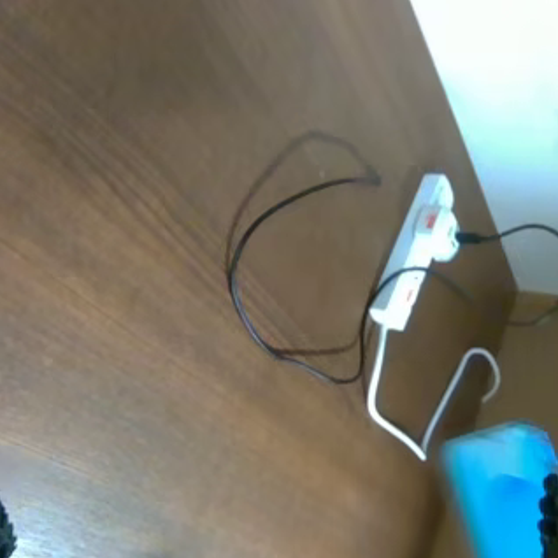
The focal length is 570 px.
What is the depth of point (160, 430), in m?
0.454
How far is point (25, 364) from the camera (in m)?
0.358
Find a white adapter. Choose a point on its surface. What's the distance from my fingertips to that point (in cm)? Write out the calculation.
Where the fingertips would meet: at (272, 515), depth ~ 9.5 cm
White adapter: at (423, 244), depth ~ 68.1 cm
Forward = object depth - fingertip depth = 68.1 - 9.5 = 58.6 cm
Right of the fingertips ~ 17.4 cm
Down from the fingertips ~ -11.6 cm
Total distance = sqrt(forward**2 + right**2 + down**2) = sqrt(58.6**2 + 17.4**2 + (-11.6)**2) = 62.2 cm
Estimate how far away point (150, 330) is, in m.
0.428
